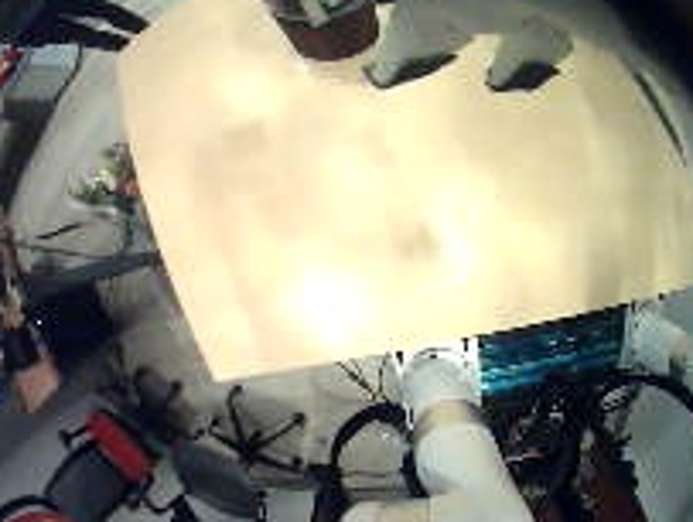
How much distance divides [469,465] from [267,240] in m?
0.355

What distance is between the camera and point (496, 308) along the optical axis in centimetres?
31.9

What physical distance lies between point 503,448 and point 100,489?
2134 mm

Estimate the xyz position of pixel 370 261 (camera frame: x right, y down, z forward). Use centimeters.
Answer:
(3.1, -0.1, 33.7)

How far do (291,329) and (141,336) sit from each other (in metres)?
1.595

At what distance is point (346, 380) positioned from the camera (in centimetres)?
117.4

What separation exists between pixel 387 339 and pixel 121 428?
5.280 ft

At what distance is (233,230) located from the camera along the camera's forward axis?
0.356 meters

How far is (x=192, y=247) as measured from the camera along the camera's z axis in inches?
14.46

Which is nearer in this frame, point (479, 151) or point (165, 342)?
point (479, 151)

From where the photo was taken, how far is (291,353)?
36.3 cm

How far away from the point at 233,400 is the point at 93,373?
1330 millimetres

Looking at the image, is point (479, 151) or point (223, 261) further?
point (223, 261)

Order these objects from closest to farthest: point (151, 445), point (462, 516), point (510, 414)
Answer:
1. point (462, 516)
2. point (510, 414)
3. point (151, 445)

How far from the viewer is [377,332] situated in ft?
1.129

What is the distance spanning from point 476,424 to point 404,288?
18.6 cm

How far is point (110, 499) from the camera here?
66.6 centimetres

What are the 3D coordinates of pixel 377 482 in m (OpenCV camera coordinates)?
(0.233, 1.279, 1.129)

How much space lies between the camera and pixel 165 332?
1.268 m

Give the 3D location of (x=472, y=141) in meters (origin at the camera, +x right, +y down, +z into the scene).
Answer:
(0.156, -0.157, 0.307)

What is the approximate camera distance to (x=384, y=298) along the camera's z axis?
1.110 ft

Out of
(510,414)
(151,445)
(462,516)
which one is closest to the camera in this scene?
(462,516)

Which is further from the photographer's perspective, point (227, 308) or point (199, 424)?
point (199, 424)
